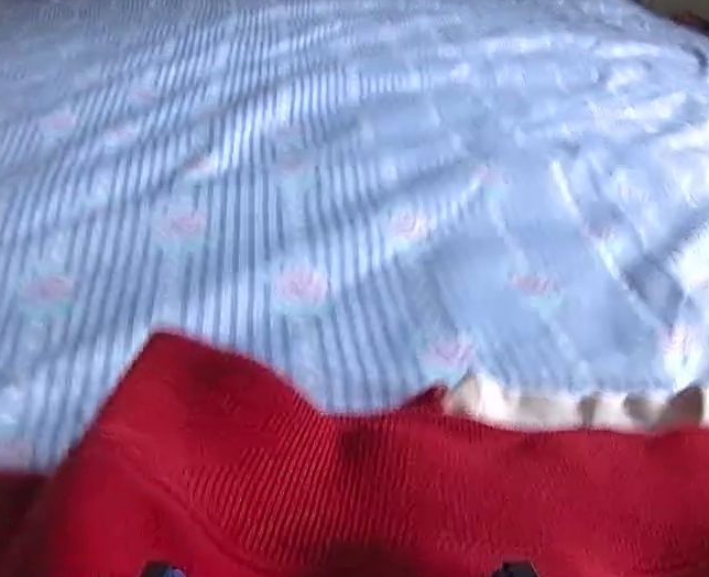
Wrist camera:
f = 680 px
The estimated depth of the spot at pixel (493, 122) from the camera is 45.7 centimeters.
From the lens, the spot at pixel (90, 156) is about 36.5 centimeters away.
The range from the camera to the spot at pixel (546, 532) is 14.8 centimeters.
